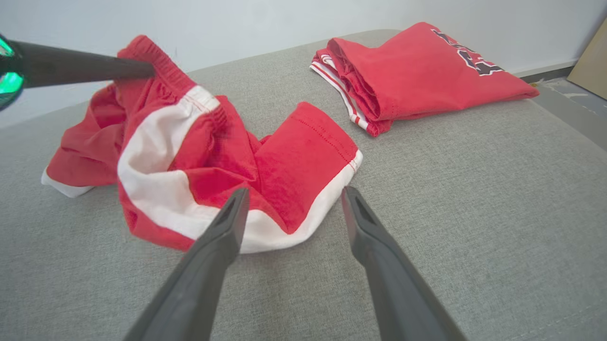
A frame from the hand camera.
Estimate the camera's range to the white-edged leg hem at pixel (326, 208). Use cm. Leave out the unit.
17.7
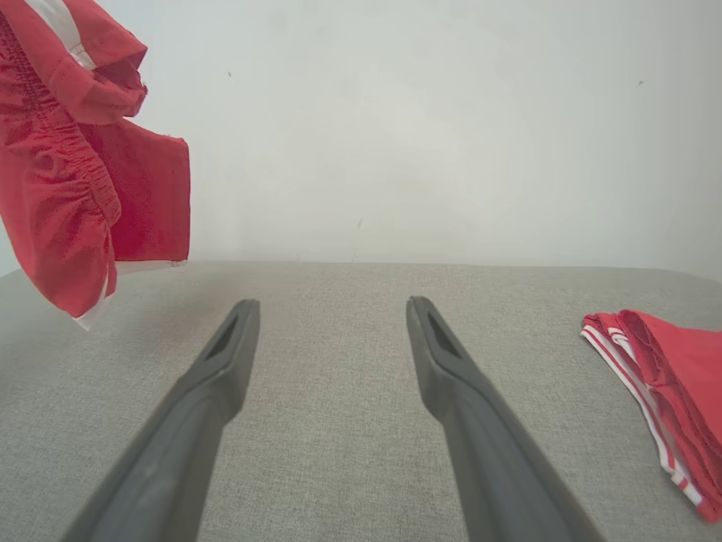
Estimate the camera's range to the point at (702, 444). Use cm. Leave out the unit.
21.5
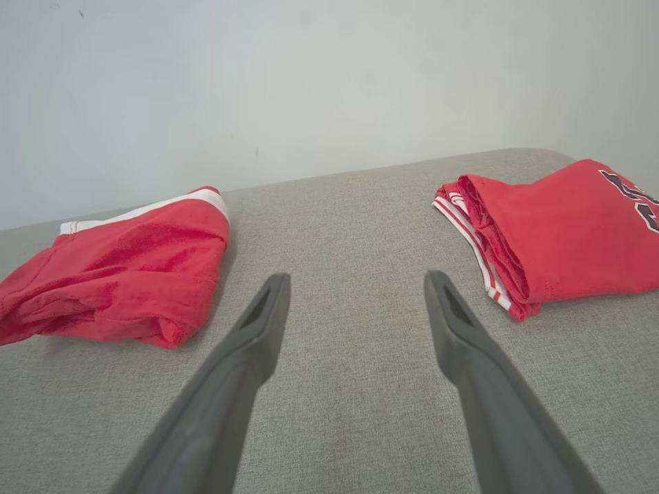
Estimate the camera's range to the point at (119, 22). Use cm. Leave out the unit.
53.9
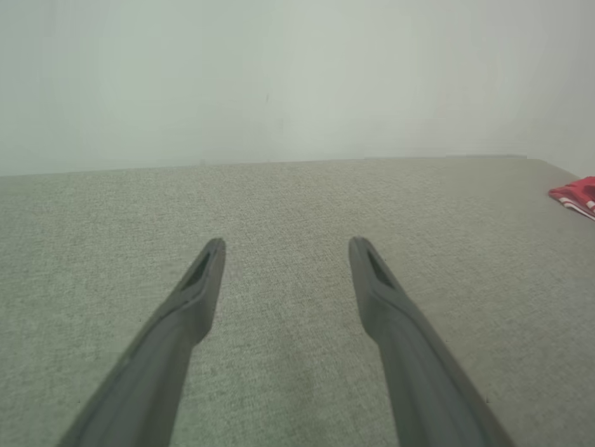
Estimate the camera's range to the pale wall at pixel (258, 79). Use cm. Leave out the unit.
43.6
